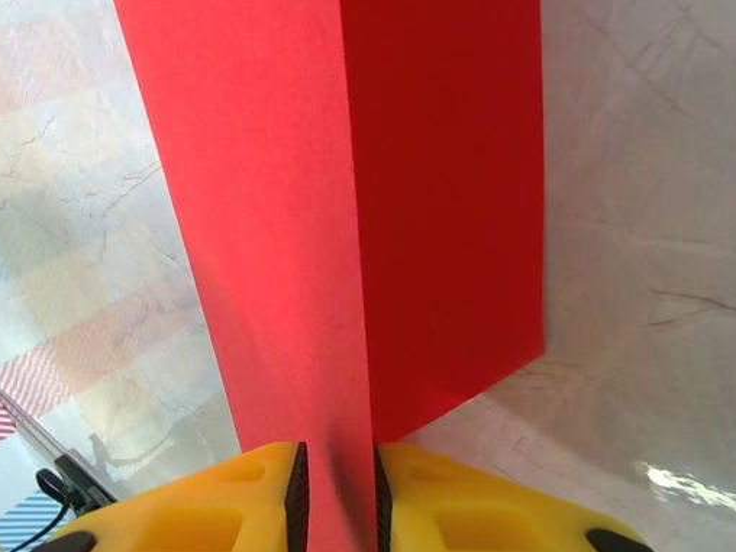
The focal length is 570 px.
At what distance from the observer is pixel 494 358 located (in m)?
0.082

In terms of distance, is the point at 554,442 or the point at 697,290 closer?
the point at 697,290

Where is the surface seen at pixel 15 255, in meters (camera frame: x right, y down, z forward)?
(-0.183, -0.010, 0.282)

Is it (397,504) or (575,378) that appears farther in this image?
(575,378)

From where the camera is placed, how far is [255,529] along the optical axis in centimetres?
6.4

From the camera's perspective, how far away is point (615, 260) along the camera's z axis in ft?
0.251

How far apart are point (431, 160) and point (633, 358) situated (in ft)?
0.142

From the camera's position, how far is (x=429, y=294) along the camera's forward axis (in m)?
0.069

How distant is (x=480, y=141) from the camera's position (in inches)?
2.57

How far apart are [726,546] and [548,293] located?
0.147 feet

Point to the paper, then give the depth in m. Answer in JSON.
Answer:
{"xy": [307, 125], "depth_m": 0.061}

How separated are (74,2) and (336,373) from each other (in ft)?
0.383

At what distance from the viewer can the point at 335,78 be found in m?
0.054

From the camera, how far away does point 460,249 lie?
0.069m

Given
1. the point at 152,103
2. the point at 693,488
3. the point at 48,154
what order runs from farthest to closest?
1. the point at 48,154
2. the point at 152,103
3. the point at 693,488

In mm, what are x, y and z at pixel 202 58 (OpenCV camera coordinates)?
(-24, -31, 79)

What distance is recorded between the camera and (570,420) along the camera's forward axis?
0.095 metres

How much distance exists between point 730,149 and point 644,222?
0.013 metres
